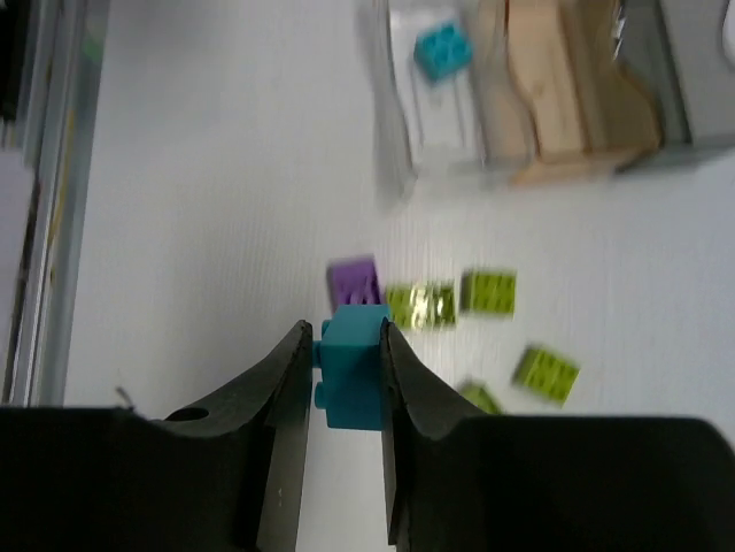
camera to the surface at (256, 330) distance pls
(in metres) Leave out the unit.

0.321

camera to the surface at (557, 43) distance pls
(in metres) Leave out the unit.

0.351

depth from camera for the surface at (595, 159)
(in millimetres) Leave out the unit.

322

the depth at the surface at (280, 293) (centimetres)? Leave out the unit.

32.4

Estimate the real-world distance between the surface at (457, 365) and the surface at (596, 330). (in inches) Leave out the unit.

4.2

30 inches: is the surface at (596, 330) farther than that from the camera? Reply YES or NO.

NO

